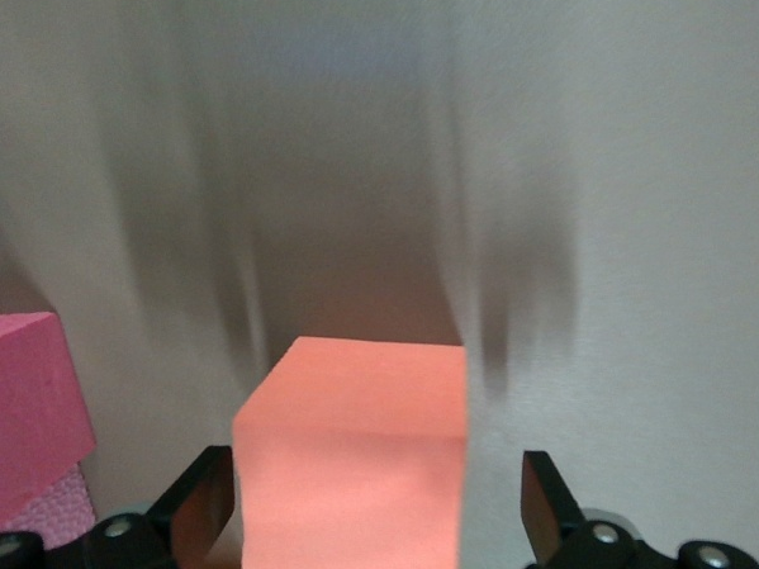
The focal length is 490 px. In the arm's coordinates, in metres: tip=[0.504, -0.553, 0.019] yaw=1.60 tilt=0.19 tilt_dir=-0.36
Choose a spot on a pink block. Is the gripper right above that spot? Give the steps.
Pink block: at (46, 431)
Going straight down, the gripper lands at: (378, 476)
Error right in the image ≈ -0.125 m
Error up in the image ≈ 0.009 m
Image right, in the arm's axes = (cos(yaw), sin(yaw)) = (cos(1.60), sin(1.60)) = (-0.029, 1.000)
Image up, in the arm's axes = (-sin(yaw), cos(yaw)) = (-1.000, -0.029)
Move = error right × image right + error up × image up = -0.125 × (-0.029, 1.000) + 0.009 × (-1.000, -0.029) = (-0.005, -0.125) m
Target = tip + move = (0.504, -0.553) + (-0.005, -0.125) = (0.499, -0.678) m
Distance to move = √((-0.005)² + (-0.125)²) = 0.125 m
Lined up (within 0.02 m)? 0.125 ≥ 0.02, so no
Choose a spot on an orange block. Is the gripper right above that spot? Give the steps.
Orange block: at (350, 436)
Going straight down, the gripper lands at: (378, 476)
Error right in the image ≈ -0.001 m
Error up in the image ≈ 0.038 m
Image right, in the arm's axes = (cos(yaw), sin(yaw)) = (cos(1.60), sin(1.60)) = (-0.029, 1.000)
Image up, in the arm's axes = (-sin(yaw), cos(yaw)) = (-1.000, -0.029)
Move = error right × image right + error up × image up = -0.001 × (-0.029, 1.000) + 0.038 × (-1.000, -0.029) = (-0.038, -0.002) m
Target = tip + move = (0.504, -0.553) + (-0.038, -0.002) = (0.466, -0.555) m
Distance to move = √((-0.038)² + (-0.002)²) = 0.038 m
Lined up (within 0.02 m)? 0.038 ≥ 0.02, so no
